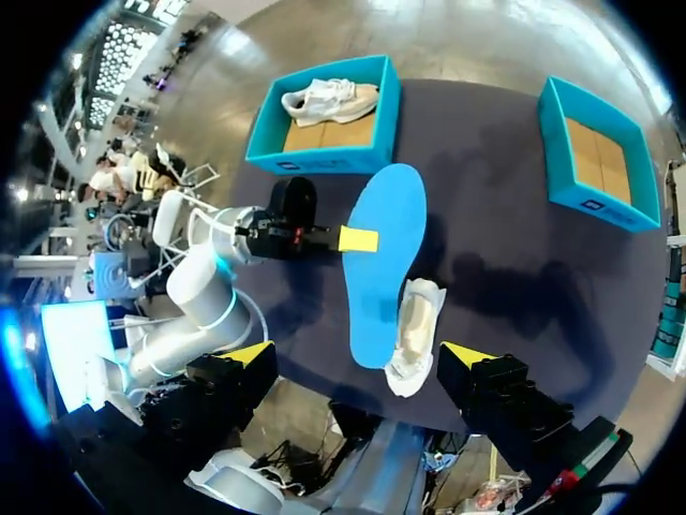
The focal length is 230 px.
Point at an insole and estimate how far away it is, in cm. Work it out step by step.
Pixel: (389, 208)
Edge pixels: (343, 255), (407, 271)
Size in the image = √((407 - 343)² + (271 - 255)²) = 66 px
Actual size ≈ 7.3 cm
Distance from the camera = focal length × actual size / size in the image = 230 × 7.3 / 66 = 25.4 cm
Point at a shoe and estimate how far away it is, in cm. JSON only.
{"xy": [341, 101], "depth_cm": 48.2}
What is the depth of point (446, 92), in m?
0.455
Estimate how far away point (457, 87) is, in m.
0.443
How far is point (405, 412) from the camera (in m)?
0.511
